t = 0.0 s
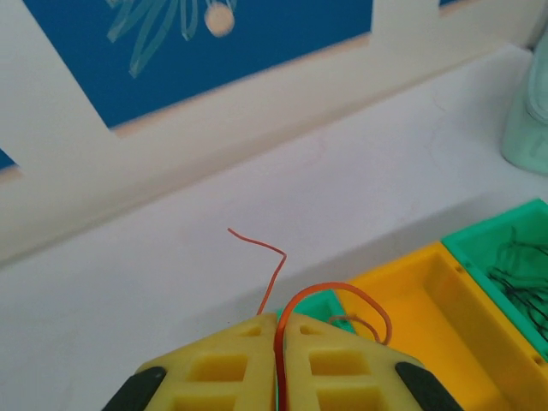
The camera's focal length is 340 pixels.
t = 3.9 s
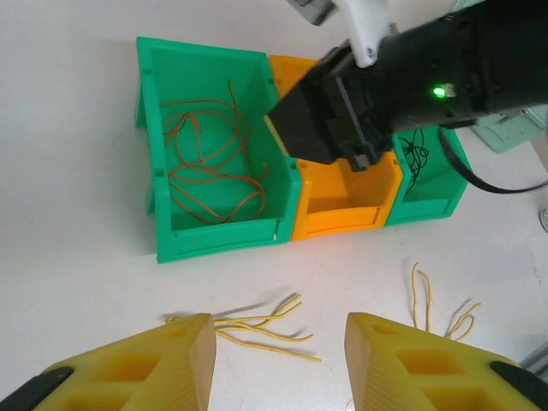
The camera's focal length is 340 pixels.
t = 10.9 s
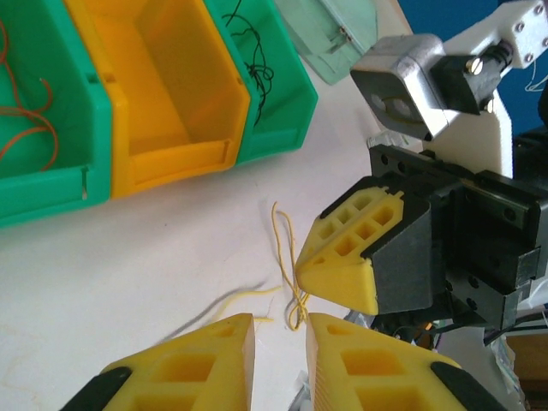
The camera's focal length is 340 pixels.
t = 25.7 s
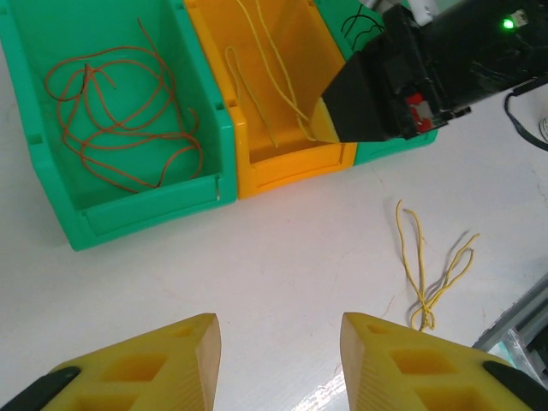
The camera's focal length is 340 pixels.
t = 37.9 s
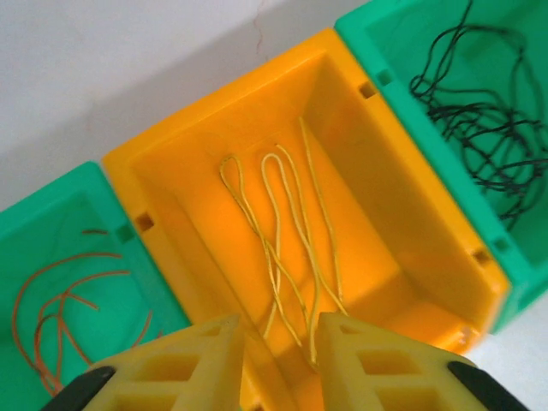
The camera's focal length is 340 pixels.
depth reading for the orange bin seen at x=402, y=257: 20 centimeters
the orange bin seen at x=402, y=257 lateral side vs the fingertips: Right
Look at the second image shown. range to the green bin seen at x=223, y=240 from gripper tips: 20 centimeters
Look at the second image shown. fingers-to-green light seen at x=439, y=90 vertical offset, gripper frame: 5 centimeters up
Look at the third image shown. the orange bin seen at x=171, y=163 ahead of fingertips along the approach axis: 17 centimeters
